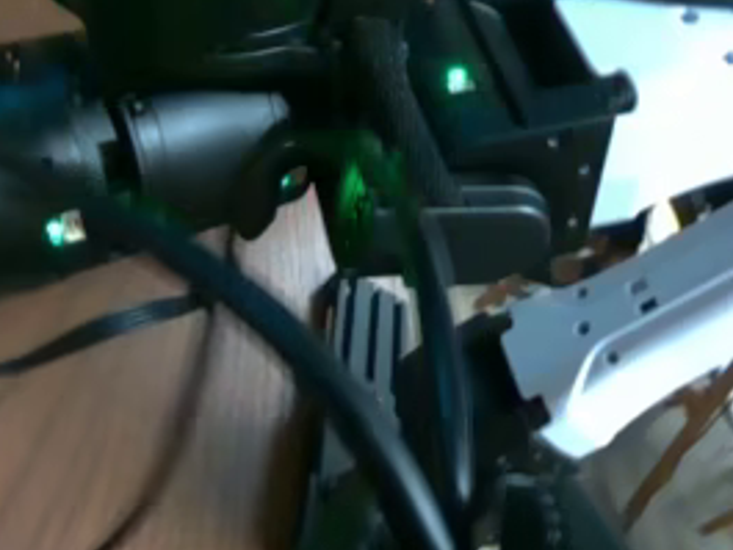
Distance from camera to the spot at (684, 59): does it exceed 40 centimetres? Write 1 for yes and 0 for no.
0
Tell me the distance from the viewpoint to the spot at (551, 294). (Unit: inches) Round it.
16 inches
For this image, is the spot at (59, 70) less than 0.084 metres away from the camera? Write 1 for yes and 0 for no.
0
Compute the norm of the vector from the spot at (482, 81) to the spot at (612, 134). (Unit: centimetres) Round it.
4 centimetres
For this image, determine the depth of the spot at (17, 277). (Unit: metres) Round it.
0.20 metres
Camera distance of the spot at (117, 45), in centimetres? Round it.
19 centimetres
